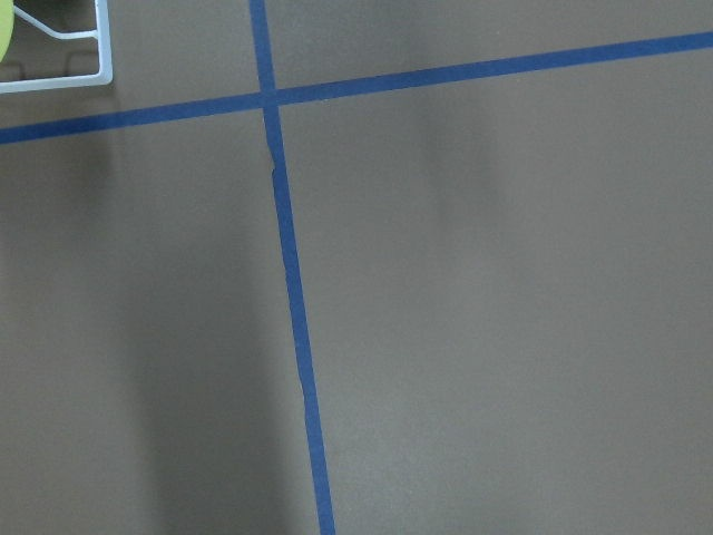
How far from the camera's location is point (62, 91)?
1.064 feet

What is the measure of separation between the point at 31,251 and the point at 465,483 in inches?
12.47

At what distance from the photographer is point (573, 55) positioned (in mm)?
325

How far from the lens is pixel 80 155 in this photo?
0.33 meters

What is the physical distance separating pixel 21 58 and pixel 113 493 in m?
0.28

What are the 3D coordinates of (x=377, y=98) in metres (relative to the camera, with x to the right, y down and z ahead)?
(0.012, -0.106, 0.325)

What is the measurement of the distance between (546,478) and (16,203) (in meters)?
0.39

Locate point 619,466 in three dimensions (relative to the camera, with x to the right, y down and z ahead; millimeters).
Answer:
(171, 131, 335)

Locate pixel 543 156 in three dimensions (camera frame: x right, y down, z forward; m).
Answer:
(0.118, -0.069, 0.327)

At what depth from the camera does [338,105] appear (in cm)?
32.6

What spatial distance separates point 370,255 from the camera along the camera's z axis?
329 millimetres

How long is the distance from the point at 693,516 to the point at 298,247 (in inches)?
12.36

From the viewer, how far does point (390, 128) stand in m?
0.33

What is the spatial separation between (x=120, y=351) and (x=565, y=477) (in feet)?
0.98

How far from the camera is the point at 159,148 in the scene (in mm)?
326

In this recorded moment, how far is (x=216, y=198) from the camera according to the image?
1.075 ft

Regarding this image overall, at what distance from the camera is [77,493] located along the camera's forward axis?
33.5 cm

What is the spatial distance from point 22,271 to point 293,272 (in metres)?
0.17
